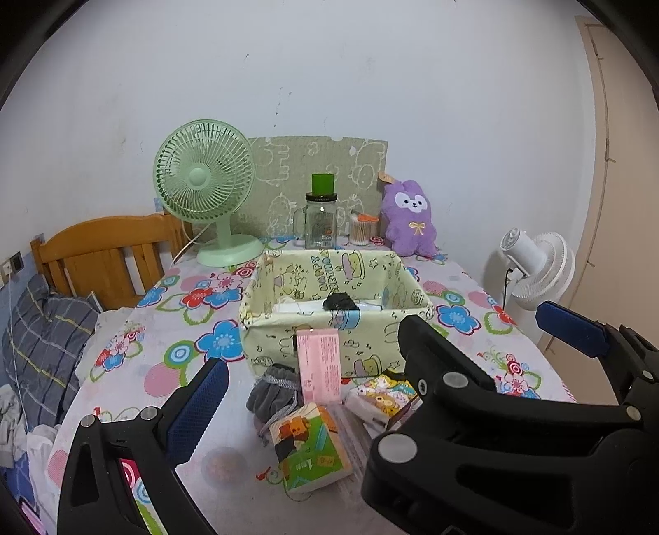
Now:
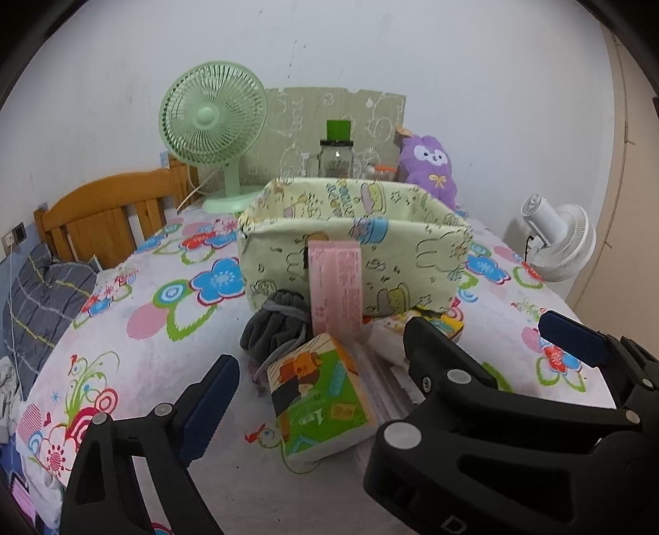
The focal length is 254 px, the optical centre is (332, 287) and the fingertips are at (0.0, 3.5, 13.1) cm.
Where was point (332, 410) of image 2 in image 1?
[318, 459]
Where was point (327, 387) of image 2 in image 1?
[315, 443]
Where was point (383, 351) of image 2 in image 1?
[357, 412]
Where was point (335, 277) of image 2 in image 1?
[318, 357]
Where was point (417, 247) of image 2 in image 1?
[385, 329]
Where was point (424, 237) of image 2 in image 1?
[390, 321]
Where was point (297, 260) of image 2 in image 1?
[288, 343]
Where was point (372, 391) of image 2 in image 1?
[349, 444]
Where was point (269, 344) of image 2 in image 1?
[269, 408]
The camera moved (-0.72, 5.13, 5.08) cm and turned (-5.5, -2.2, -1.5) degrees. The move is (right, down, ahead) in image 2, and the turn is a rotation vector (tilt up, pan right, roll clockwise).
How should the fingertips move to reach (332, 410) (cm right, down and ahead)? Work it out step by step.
In image 1: (318, 459)
Lens distortion: too large to triangulate
Depth by eye: about 12.6 cm
Right of the camera: about 0.0 cm
Down from the camera: about 6.6 cm
From the fingertips = (right, down, depth) - fingertips = (0.0, 6.6, 12.6) - (0.0, 3.5, 13.1) = (0.0, 3.1, -0.5) cm
Between the fingers? no
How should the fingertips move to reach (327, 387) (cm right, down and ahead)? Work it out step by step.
In image 1: (315, 443)
Lens distortion: too large to triangulate
Depth by eye: about 13.7 cm
Right of the camera: about -0.3 cm
Down from the camera: about 5.7 cm
From the fingertips = (right, down, depth) - fingertips = (-0.3, 5.7, 13.7) - (0.0, 3.5, 13.1) = (-0.3, 2.2, 0.6) cm
Between the fingers? no
